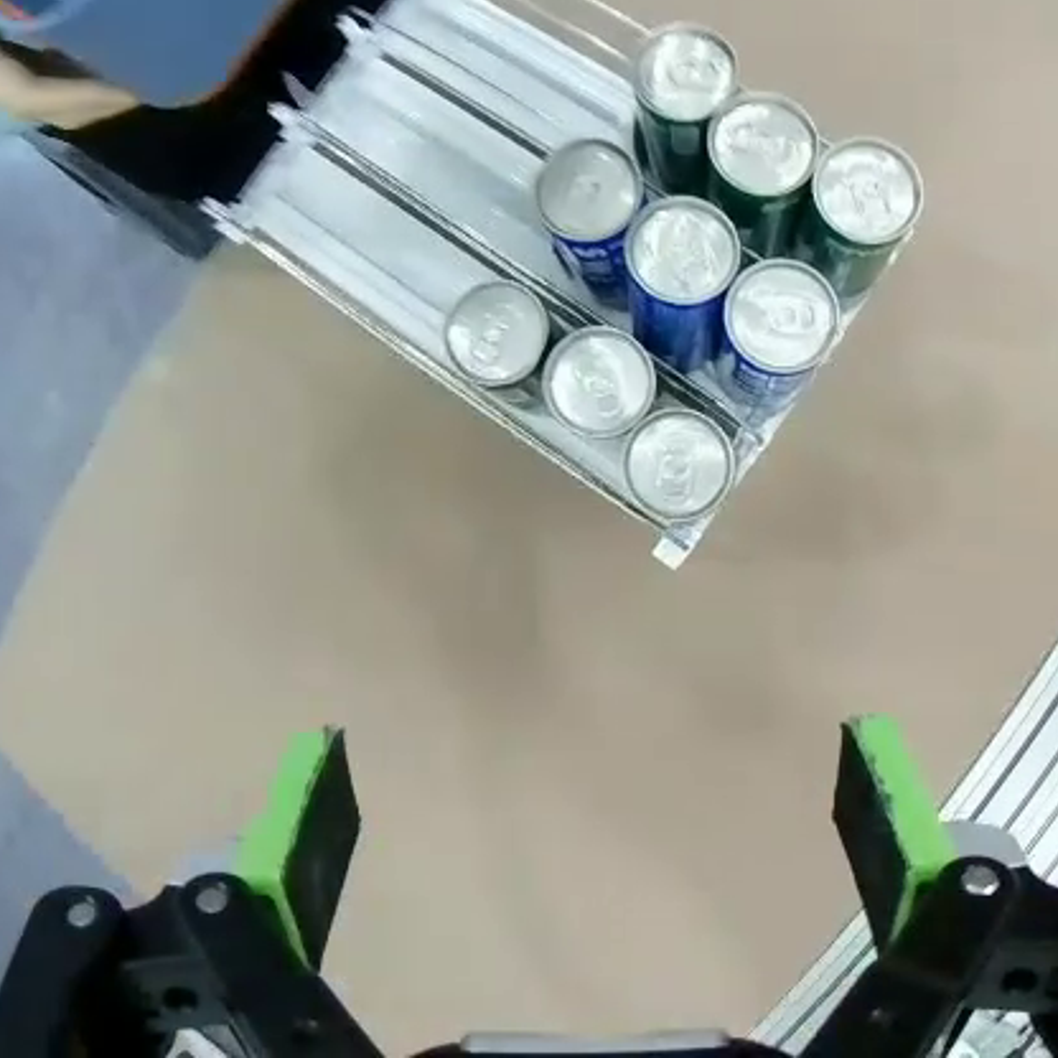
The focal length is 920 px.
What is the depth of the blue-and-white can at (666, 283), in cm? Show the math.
Actual size ≈ 4.5 cm
Opposite edges: (632, 283), (731, 283)
Apparent size = 731 − 632 = 99 px
Depth = focal length × actual size / apparent size = 920 × 4.5 / 99 = 41.8 cm
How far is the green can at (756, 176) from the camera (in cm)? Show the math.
Actual size ≈ 4.6 cm
Opposite edges: (710, 176), (810, 176)
Apparent size = 810 − 710 = 100 px
Depth = focal length × actual size / apparent size = 920 × 4.6 / 100 = 42.3 cm
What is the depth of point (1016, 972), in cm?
9.1
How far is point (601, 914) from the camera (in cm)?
53.2
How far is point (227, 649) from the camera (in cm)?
57.1
